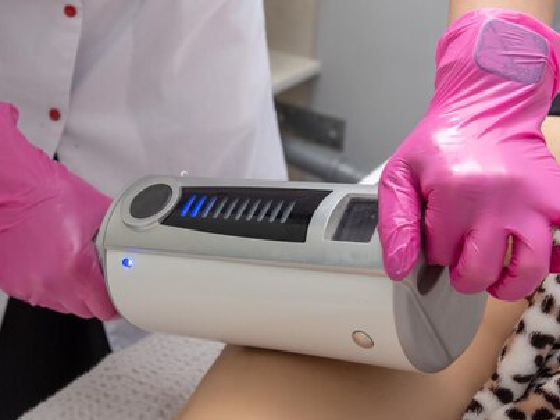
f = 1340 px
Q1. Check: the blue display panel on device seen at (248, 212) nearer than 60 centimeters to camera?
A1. no

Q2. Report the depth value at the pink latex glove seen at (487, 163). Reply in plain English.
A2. Close to 82.7 centimeters.

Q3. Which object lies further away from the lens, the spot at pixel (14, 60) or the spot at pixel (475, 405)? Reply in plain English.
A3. The spot at pixel (14, 60) is deeper.

